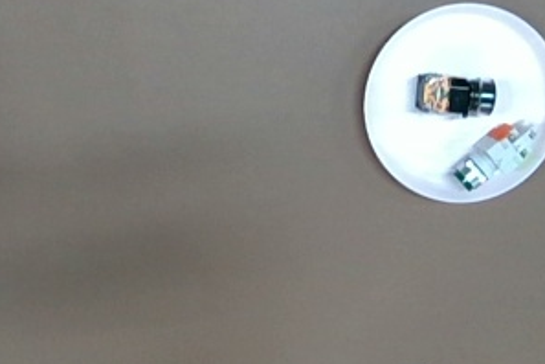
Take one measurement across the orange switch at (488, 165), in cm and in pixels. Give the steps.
True span ≈ 8.4 cm
Endpoints: (467, 188), (529, 125)
Span in pixels = sqrt((529 - 467)^2 + (188 - 125)^2) = 88 px
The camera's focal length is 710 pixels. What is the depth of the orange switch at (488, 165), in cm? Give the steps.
Depth = focal length * true span / span in pixels = 710 * 8.4 / 88 = 67.8 cm
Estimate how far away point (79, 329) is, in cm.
70.7
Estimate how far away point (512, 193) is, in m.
0.686
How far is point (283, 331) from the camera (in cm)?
70.6
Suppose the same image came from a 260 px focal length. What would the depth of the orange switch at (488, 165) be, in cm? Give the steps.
Depth = focal length * true span / span in pixels = 260 * 8.4 / 88 = 24.8 cm
